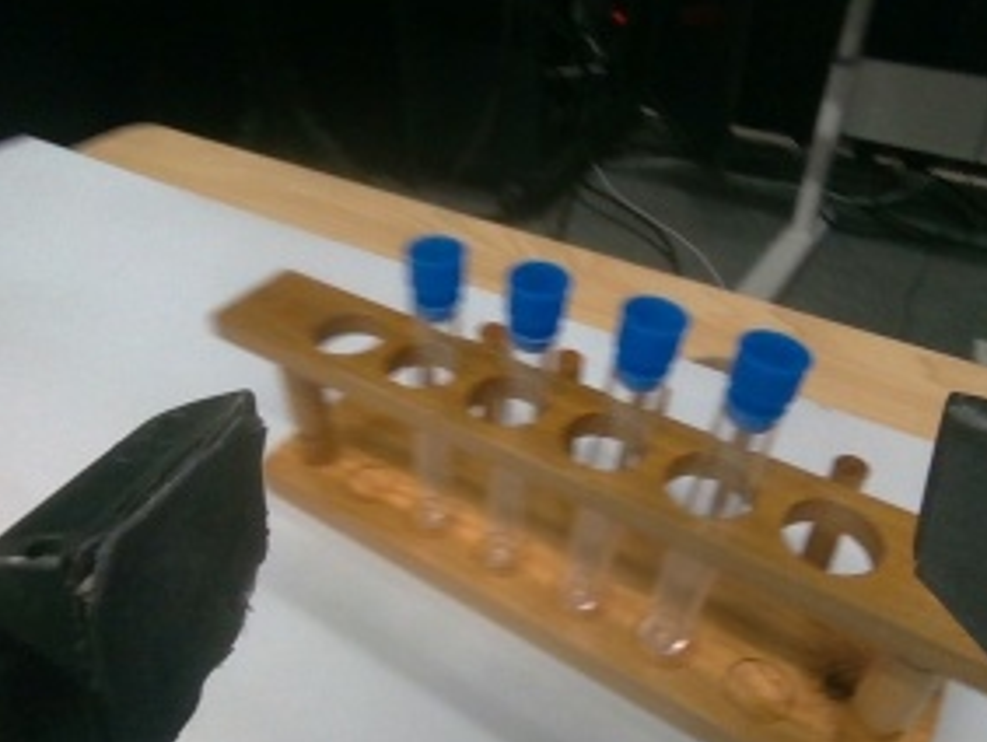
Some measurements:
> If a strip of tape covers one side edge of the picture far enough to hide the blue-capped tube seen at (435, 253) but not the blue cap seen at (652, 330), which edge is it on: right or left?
left
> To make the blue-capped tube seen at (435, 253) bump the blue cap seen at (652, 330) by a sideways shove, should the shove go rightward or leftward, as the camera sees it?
rightward
